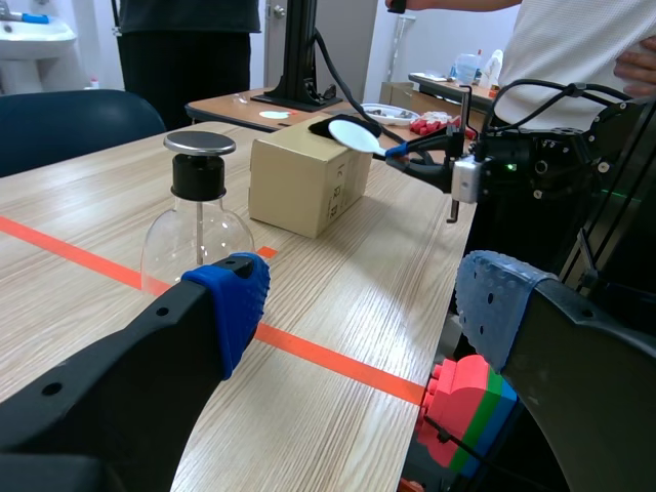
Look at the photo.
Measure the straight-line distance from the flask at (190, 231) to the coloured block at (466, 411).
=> About 23.7 cm.
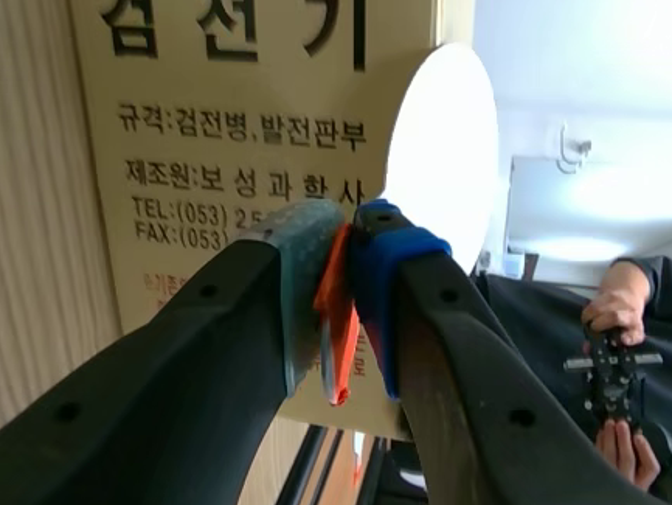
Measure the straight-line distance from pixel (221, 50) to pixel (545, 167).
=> About 275.8 cm.
